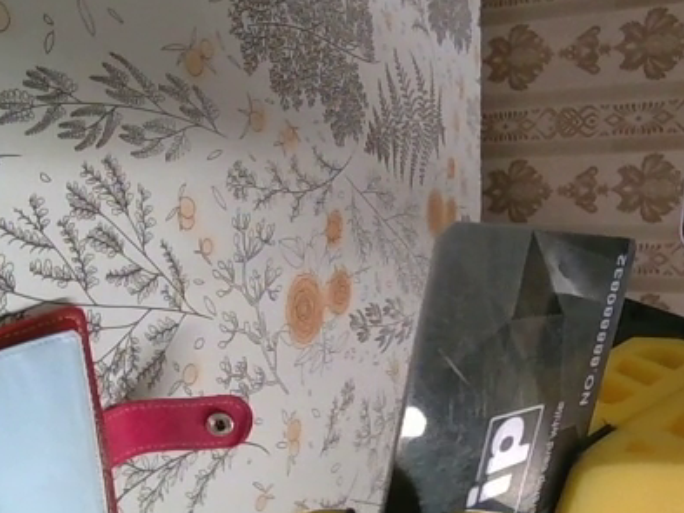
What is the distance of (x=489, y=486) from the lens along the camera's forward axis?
9.9 cm

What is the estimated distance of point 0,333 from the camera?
208 millimetres

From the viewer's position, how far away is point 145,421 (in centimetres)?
24.8

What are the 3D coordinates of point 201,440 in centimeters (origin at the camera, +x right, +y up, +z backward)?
(-5.2, -6.8, -25.1)

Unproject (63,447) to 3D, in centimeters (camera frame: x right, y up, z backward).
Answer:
(-8.8, -6.1, -21.7)

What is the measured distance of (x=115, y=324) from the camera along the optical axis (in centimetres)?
25.1

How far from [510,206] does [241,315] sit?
1.567 feet

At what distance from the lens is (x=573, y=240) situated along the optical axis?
0.321 ft

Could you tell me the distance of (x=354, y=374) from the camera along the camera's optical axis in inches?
16.75

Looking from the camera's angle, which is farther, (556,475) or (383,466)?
(383,466)

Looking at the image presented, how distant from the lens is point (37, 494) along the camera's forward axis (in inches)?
8.23

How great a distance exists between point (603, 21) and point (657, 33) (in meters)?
0.05

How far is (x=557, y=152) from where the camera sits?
0.70 m

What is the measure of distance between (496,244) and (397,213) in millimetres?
403

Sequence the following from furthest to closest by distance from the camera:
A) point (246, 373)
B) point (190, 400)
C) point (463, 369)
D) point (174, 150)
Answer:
point (246, 373) > point (174, 150) > point (190, 400) > point (463, 369)

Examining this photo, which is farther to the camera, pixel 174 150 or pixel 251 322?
pixel 251 322

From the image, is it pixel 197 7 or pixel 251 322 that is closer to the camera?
pixel 197 7

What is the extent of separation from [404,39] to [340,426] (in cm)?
27.7

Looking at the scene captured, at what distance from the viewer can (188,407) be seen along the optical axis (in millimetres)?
247

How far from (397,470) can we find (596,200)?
0.66m

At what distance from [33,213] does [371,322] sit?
263 mm

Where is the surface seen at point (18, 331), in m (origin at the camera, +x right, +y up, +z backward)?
(-0.099, -0.023, -0.212)

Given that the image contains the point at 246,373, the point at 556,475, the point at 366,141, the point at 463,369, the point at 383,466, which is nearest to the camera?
the point at 463,369
